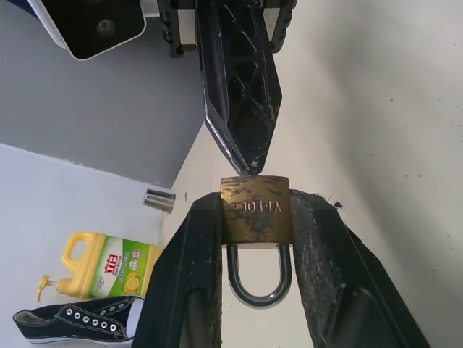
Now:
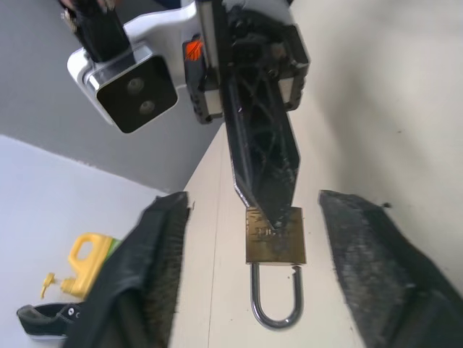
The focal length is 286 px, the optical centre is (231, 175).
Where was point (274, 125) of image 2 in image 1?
moved
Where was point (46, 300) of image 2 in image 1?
[43, 303]
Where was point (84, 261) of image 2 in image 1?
[78, 260]
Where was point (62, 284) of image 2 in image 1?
[58, 285]
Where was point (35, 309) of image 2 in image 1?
[32, 313]
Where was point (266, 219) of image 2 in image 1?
moved
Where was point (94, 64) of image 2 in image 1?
moved
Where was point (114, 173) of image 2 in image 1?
[102, 170]
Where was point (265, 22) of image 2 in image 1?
out of view
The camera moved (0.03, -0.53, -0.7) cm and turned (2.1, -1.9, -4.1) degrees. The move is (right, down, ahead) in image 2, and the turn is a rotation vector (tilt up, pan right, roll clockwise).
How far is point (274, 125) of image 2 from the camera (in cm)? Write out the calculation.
Same point in image 1: it moved, so can't triangulate
Depth by eye: about 11.6 cm
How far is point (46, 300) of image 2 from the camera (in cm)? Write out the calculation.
Same point in image 1: (43, 303)
Lens distortion: small
Without the rotation = (43, 303) rotated by (-2.1, 1.9, 4.1) degrees = (44, 299)
Shift in x = 44 - 46 = -2 px, too small to triangulate
Depth by eye: about 52.1 cm
